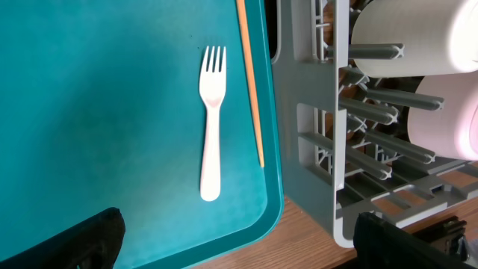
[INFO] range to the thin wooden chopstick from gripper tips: 17.5 cm
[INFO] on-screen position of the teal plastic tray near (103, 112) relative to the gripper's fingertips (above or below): above
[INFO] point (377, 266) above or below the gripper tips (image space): below
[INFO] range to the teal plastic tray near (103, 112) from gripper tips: 17.7 cm
